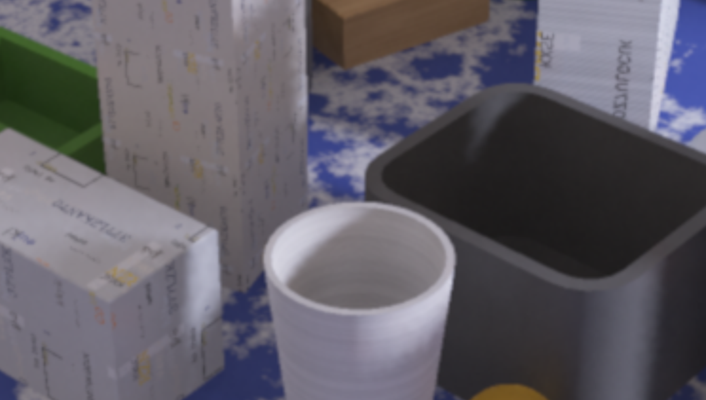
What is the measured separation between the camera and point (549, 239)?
90.4 centimetres

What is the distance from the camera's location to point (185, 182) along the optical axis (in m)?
0.861

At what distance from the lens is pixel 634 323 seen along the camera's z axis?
768mm

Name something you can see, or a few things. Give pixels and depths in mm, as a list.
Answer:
- bin (577, 224): 887 mm

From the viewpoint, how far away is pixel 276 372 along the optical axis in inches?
32.92

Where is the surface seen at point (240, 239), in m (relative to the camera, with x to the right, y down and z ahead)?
(-0.051, 0.018, 0.865)

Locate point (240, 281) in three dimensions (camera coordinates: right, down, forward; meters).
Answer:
(-0.052, 0.037, 0.879)

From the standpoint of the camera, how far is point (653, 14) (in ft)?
2.923

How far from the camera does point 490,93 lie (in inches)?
34.17

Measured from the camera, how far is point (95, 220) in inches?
31.50

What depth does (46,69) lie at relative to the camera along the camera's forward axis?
0.983m
